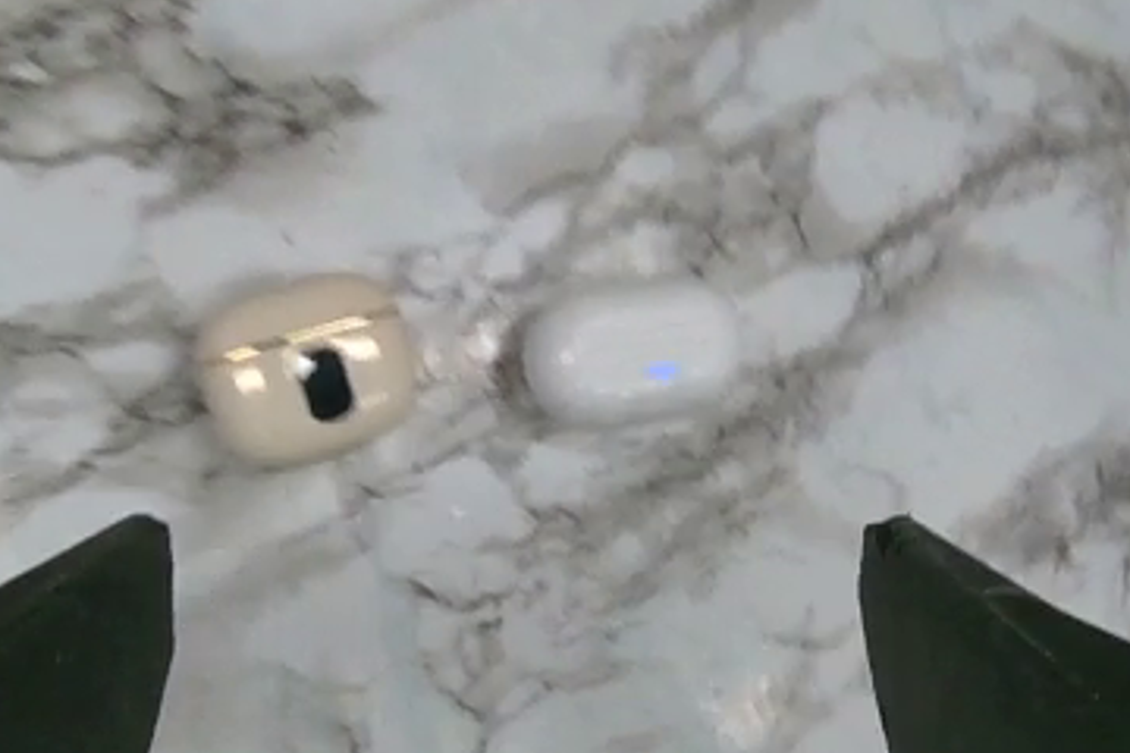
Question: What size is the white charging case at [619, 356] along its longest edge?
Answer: 6.5 cm or so.

